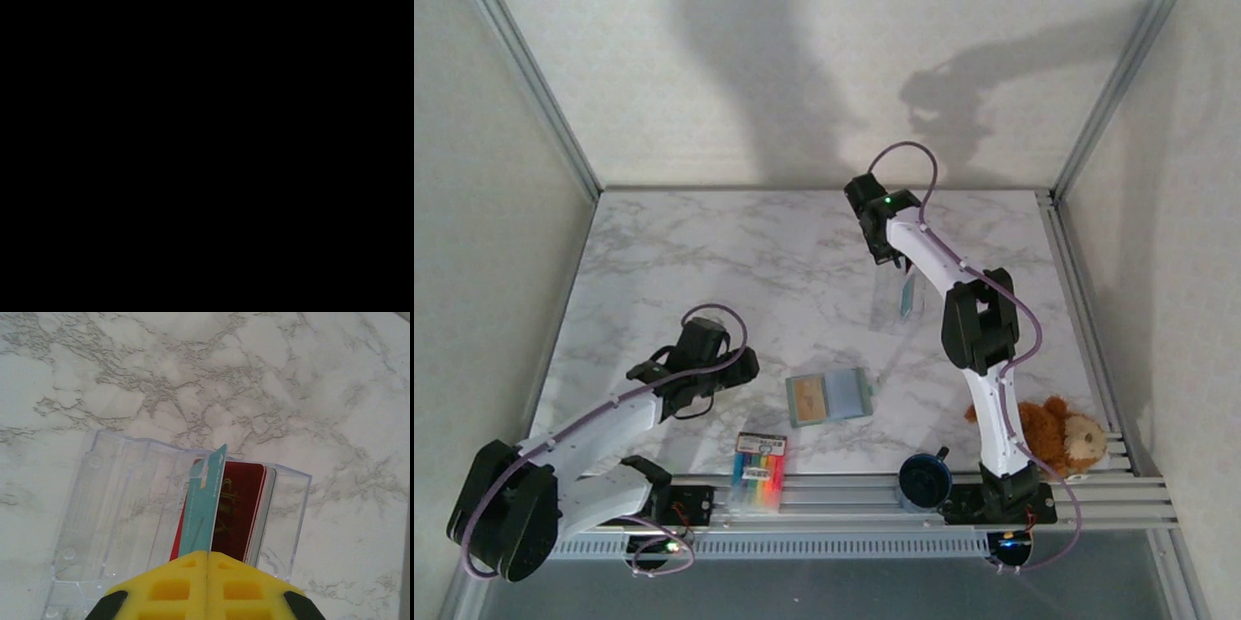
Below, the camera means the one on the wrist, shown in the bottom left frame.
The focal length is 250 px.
| less depth (the surface at 141,609 vs the red credit card at 238,508) | surface at 141,609 |
| camera-to-surface at 296,439 distance (mm) | 252 |
| farther target (the surface at 21,432, the surface at 299,347) | surface at 299,347 |
| the surface at 332,502 depth (from camera) (mm) | 279 |
| lens-to-surface at 160,383 distance (mm) | 188 |
| the surface at 275,495 observed depth (mm) | 242 |
